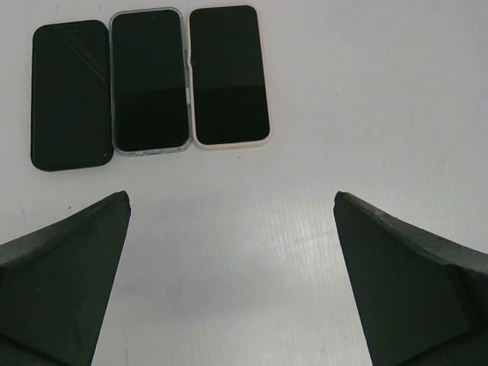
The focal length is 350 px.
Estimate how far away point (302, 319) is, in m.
0.298
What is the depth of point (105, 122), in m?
0.325
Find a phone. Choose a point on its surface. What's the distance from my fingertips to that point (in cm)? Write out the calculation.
Where the fingertips would meet: pixel (231, 200), depth ~ 14.9 cm
Phone: pixel (71, 130), depth ~ 32.3 cm
Forward = object depth - fingertip depth = 32.3 - 14.9 = 17.4 cm
Right of the fingertips ~ -15.2 cm
Down from the fingertips ~ -4.5 cm
Total distance = sqrt(forward**2 + right**2 + down**2) = sqrt(17.4**2 + (-15.2)**2 + (-4.5)**2) = 23.5 cm
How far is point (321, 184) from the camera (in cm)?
32.4
